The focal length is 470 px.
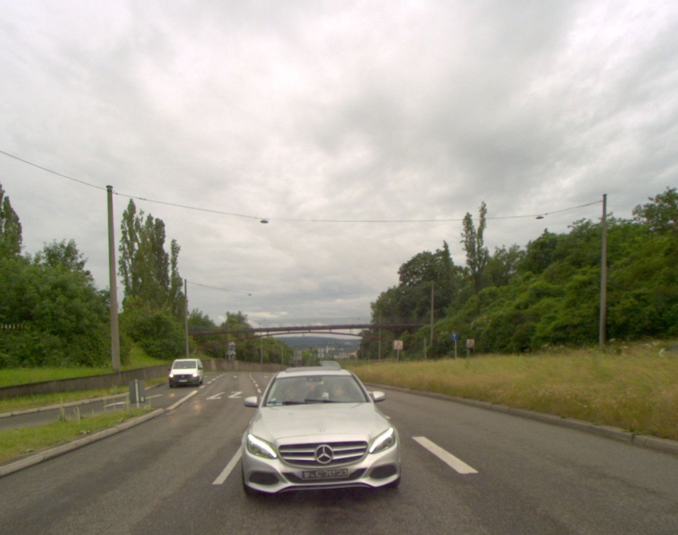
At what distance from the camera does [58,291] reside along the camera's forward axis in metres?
29.1

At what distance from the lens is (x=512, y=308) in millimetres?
50987

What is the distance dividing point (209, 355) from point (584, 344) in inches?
2306

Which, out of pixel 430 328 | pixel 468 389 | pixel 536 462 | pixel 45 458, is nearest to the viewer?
pixel 536 462

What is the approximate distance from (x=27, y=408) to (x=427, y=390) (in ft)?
54.8

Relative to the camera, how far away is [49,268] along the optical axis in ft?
103

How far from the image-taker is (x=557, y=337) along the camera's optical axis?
39.5 metres

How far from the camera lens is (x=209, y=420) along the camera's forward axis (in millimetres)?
13041

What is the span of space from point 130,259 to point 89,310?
1636 inches

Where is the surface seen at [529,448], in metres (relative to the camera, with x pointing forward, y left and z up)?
(7.63, -3.28, -3.12)

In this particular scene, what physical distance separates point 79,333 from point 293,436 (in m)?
30.6

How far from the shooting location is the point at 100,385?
23.8m

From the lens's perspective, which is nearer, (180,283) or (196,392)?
(196,392)

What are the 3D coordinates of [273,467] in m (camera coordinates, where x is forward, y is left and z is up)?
(4.38, 0.66, -2.00)

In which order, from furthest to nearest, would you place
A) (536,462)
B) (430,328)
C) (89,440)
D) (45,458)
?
(430,328) → (89,440) → (45,458) → (536,462)

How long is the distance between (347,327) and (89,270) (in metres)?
50.1

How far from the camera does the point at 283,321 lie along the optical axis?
74.8 m

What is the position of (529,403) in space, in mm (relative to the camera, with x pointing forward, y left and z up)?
(11473, -4840, -3449)

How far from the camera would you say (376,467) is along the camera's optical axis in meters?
4.63

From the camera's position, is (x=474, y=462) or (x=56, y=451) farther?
(x=56, y=451)

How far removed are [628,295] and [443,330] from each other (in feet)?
110

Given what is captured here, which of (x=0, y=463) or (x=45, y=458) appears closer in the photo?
(x=0, y=463)

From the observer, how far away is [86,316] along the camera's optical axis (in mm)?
29975
